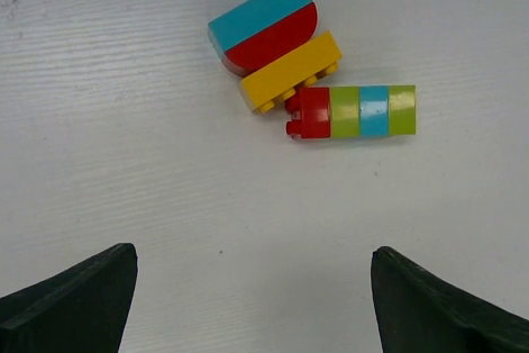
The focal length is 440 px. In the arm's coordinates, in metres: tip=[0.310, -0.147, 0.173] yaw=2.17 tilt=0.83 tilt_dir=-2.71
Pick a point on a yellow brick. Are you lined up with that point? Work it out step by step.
Yellow brick: at (268, 84)
Going straight down, the gripper lands at: (220, 213)
Gap right in the picture ≈ 0.027 m
Gap up in the picture ≈ 0.081 m
Picture right, in the arm's axes = (cos(yaw), sin(yaw)) = (cos(2.17), sin(2.17)) = (-0.564, 0.826)
Picture up, in the arm's axes = (-sin(yaw), cos(yaw)) = (-0.826, -0.564)
Move = gap right × picture right + gap up × picture up = 0.027 × (-0.564, 0.826) + 0.081 × (-0.826, -0.564) = (-0.082, -0.023) m
Goal = tip + move = (0.310, -0.147) + (-0.082, -0.023) = (0.228, -0.170) m
Length of the move = √((-0.082)² + (-0.023)²) = 0.085 m
Lined up (within 0.02 m)? 0.085 ≥ 0.02, so no
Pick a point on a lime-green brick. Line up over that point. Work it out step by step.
Lime-green brick: at (344, 97)
Going straight down, the gripper lands at: (220, 213)
Gap right in the picture ≈ 0.074 m
Gap up in the picture ≈ 0.074 m
Picture right, in the arm's axes = (cos(yaw), sin(yaw)) = (cos(2.17), sin(2.17)) = (-0.564, 0.826)
Picture up, in the arm's axes = (-sin(yaw), cos(yaw)) = (-0.826, -0.564)
Move = gap right × picture right + gap up × picture up = 0.074 × (-0.564, 0.826) + 0.074 × (-0.826, -0.564) = (-0.103, 0.019) m
Goal = tip + move = (0.310, -0.147) + (-0.103, 0.019) = (0.207, -0.128) m
Length of the move = √((-0.103)² + 0.019²) = 0.105 m
Lined up before moving (within 0.02 m)? 0.105 ≥ 0.02, so no
